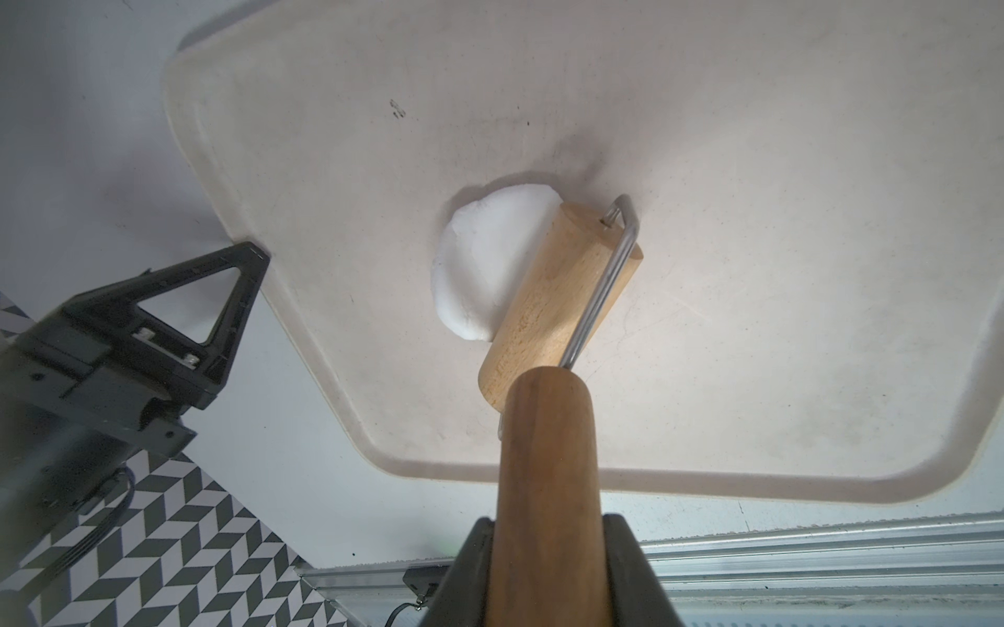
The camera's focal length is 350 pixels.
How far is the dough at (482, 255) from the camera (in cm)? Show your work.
Physical span ≈ 8.6 cm
Edges: (446, 327), (518, 185)
Span in pixels = √((518 - 446)² + (327 - 185)²) = 159 px
Distance = focal length · physical span / span in pixels = 350 · 8.6 / 159 = 18.9 cm
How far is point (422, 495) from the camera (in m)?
0.348
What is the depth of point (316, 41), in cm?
16.6
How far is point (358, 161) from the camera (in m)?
0.190
